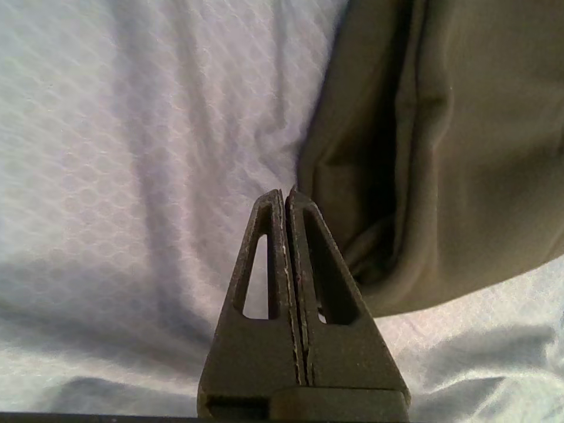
- the point at (x=86, y=64) distance from the point at (x=271, y=50) (meters): 0.085
- estimated depth of the point at (x=73, y=256) (meters): 0.153
- estimated 3D distance, the point at (x=539, y=87) to the point at (x=164, y=338) (meters): 0.220
- distance the point at (x=453, y=236) to the point at (x=257, y=29) (meters): 0.134
- the point at (x=86, y=64) camera depth (meters): 0.141
- the point at (x=164, y=338) distance from viewpoint (meters): 0.176
